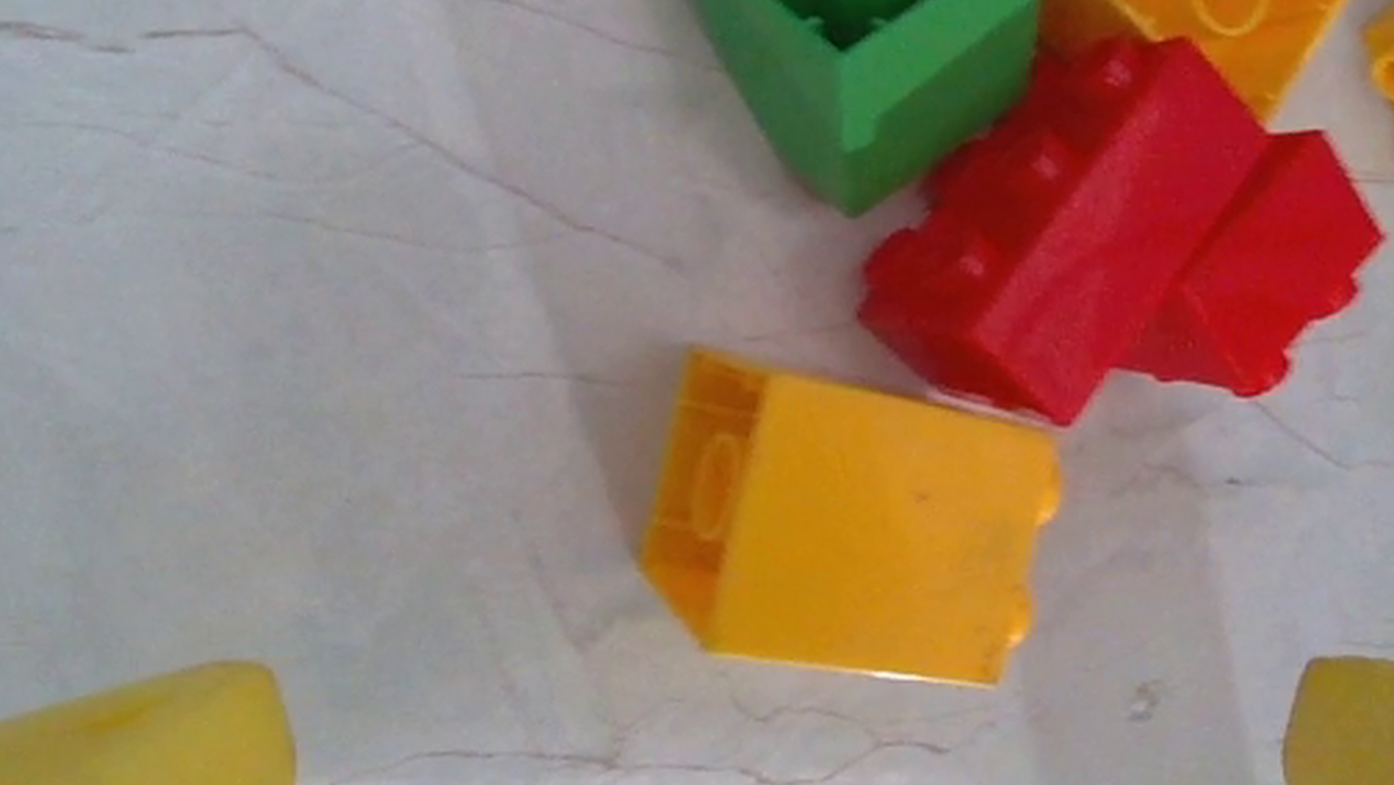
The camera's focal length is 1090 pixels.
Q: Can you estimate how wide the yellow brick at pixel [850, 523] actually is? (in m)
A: Around 0.031 metres.
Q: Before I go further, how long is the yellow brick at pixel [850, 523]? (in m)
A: Around 0.049 metres.
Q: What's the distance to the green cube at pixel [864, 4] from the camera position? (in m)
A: Around 0.128 metres.
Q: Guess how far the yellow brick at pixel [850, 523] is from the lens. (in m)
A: Around 0.120 metres.
